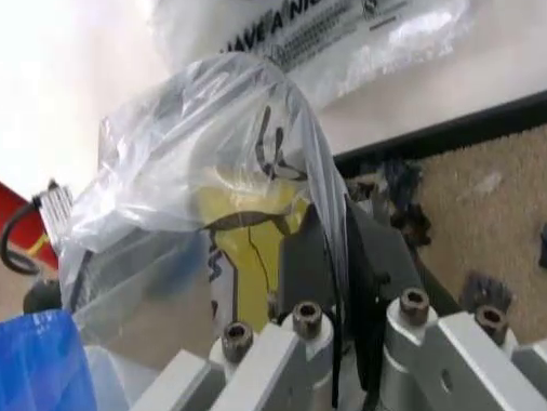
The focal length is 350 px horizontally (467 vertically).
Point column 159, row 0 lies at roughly 38 centimeters from the camera.
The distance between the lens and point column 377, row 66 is 42 centimeters.
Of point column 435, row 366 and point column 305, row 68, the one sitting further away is point column 305, row 68.
